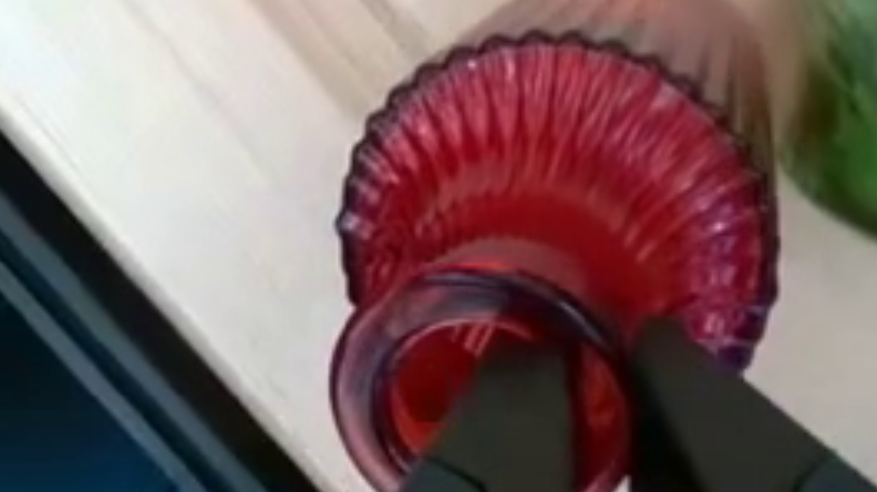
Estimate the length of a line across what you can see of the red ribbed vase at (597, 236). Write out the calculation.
Actual size ≈ 5.4 cm
Opposite edges: (336, 225), (778, 244)
Size in pixels = sqrt((778 - 336)^2 + (244 - 225)^2) = 442 px
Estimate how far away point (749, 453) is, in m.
0.075
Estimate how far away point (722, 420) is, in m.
0.081
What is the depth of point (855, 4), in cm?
19.8
